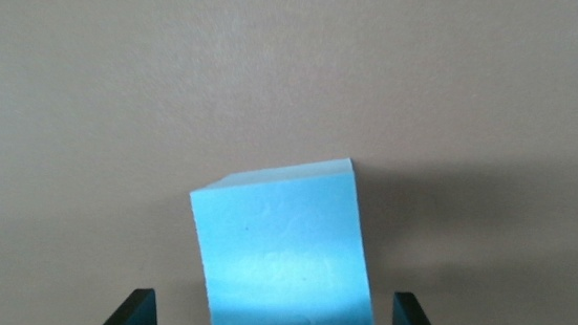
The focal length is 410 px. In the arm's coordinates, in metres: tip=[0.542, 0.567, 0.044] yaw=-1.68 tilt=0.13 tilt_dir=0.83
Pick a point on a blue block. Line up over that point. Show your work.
Blue block: pixel (279, 229)
Going straight down, the gripper lands at: (278, 300)
Gap right in the picture: about 0.006 m
Gap up in the picture: about 0.036 m
Picture right, in the arm's axes = (cos(yaw), sin(yaw)) = (cos(-1.68), sin(-1.68)) = (-0.109, -0.994)
Picture up, in the arm's axes = (-sin(yaw), cos(yaw)) = (0.994, -0.109)
Move = gap right * picture right + gap up * picture up = 0.006 * (-0.109, -0.994) + 0.036 * (0.994, -0.109) = (0.035, -0.010) m
Target = tip + move = (0.542, 0.567) + (0.035, -0.010) = (0.577, 0.557) m
Distance to move = sqrt(0.035^2 + (-0.010)^2) = 0.036 m
Lined up before moving (within 0.02 m)? 0.036 >= 0.02, so no
